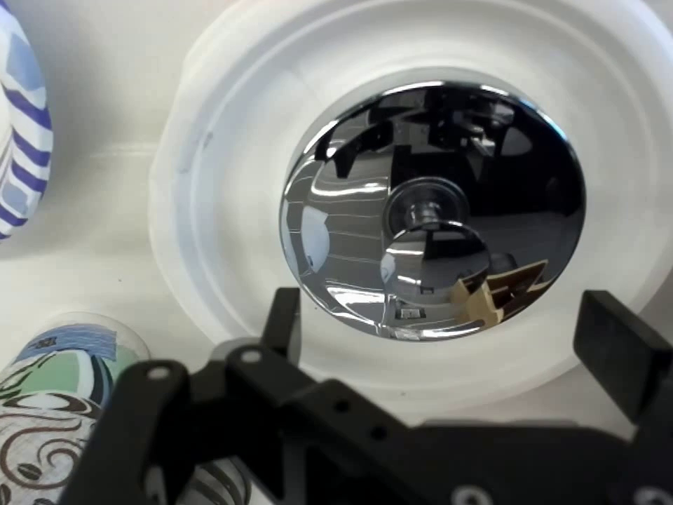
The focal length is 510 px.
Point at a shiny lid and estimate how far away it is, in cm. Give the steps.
Pixel: (337, 260)
Edge pixels: (280, 220), (586, 203)
Apparent span = sqrt((586 - 280)^2 + (220 - 203)^2) = 306 px
True span: about 11.8 cm
Distance = focal length * true span / apparent span = 510 * 11.8 / 306 = 19.7 cm
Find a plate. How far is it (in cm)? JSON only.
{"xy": [218, 175], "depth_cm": 21.2}
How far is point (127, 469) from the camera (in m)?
0.08
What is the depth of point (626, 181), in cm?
21.0
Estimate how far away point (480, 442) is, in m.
0.09
